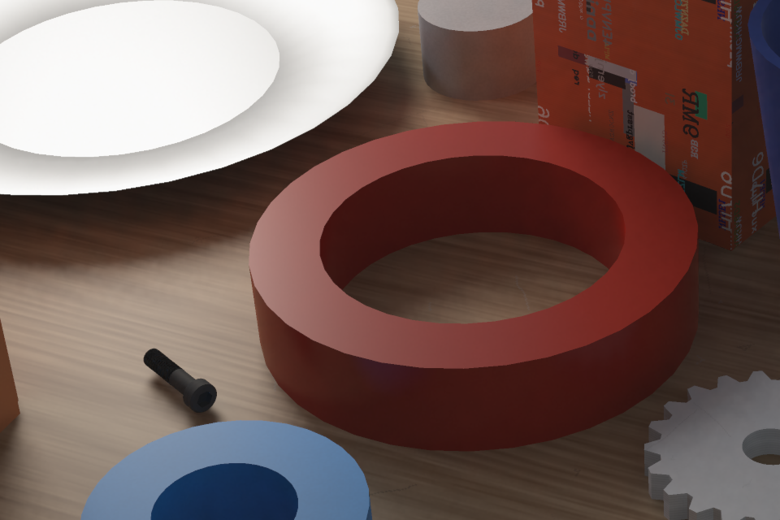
Of the two, the bolt located at x=182, y=381 and the cylinder located at x=477, y=47, which one is farther back?
a. the bolt
b. the cylinder
-> b.
What's the length of the vector from the cylinder located at x=477, y=47 to the bolt located at x=182, y=381?
a. 15.8 cm
b. 9.8 cm
-> a.
Could you estimate how far the surface at x=106, y=179 is from the camera?
a. 41.2 cm
b. 61.0 cm
-> b.
Find the distance between the surface at x=651, y=253 and the camera.
a. 30.9 cm
b. 53.8 cm
c. 93.6 cm
-> b.
Of the surface at x=119, y=106 and the surface at x=530, y=439, which sits deeper in the scene?
a. the surface at x=530, y=439
b. the surface at x=119, y=106
-> b.
Need depth of the surface at x=140, y=2 from the camera.
a. 33.9 cm
b. 49.4 cm
c. 23.2 cm
d. 72.0 cm
-> d.
The surface at x=762, y=35 — depth?
a. 51.4 cm
b. 110.3 cm
c. 24.0 cm
-> a.
